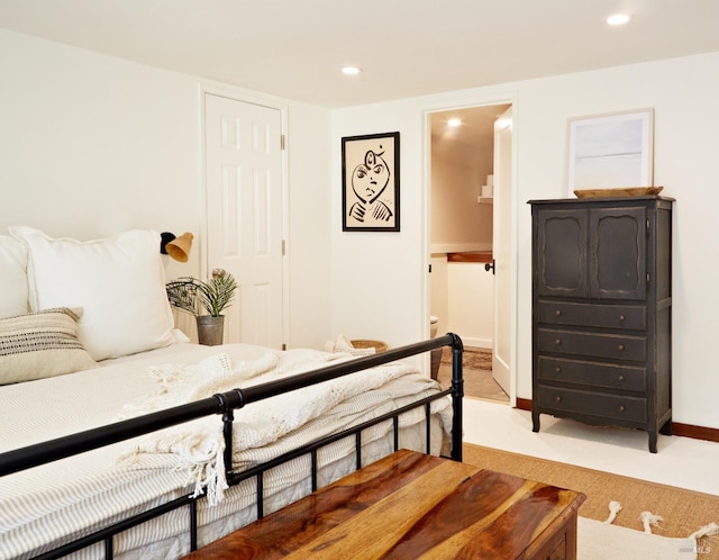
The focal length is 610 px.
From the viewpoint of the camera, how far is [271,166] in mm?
4477

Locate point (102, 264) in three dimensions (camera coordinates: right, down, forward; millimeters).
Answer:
(-1117, -66, 2658)

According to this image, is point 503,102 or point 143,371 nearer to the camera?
point 143,371

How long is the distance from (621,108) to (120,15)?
9.57 feet

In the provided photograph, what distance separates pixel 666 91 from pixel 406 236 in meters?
2.00

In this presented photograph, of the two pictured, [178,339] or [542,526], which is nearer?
[542,526]

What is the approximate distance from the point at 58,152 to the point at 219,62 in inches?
41.1

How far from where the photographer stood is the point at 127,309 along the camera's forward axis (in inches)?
105

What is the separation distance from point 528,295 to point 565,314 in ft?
1.90

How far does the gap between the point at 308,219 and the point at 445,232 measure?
2.52 metres

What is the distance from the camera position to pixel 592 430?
3795mm

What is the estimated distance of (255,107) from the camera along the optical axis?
171 inches

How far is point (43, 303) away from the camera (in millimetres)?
2484

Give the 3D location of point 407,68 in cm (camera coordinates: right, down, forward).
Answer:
(29, -131, 377)

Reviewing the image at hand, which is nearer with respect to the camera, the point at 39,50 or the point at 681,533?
the point at 681,533

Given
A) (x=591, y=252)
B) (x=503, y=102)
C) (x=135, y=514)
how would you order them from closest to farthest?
(x=135, y=514) < (x=591, y=252) < (x=503, y=102)

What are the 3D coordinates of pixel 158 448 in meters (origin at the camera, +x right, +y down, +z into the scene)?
(-0.45, 0.38, 1.36)

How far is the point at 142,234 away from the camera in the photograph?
296 centimetres

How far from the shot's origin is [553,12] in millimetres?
2846

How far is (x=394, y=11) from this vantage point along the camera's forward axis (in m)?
2.81

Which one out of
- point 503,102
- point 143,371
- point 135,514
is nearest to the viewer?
point 135,514

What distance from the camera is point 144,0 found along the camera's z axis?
8.71 feet

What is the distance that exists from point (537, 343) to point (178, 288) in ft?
7.25
